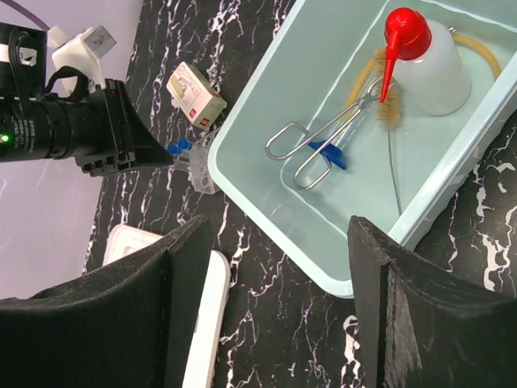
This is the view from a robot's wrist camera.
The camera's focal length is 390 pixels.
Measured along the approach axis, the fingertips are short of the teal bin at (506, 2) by 0.237 m.
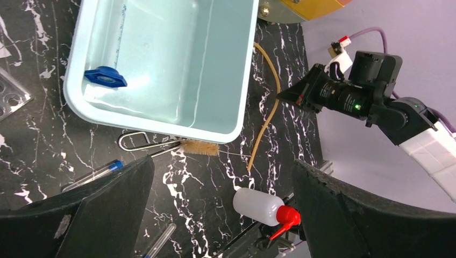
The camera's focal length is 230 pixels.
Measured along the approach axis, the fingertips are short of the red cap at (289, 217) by 0.068 m.
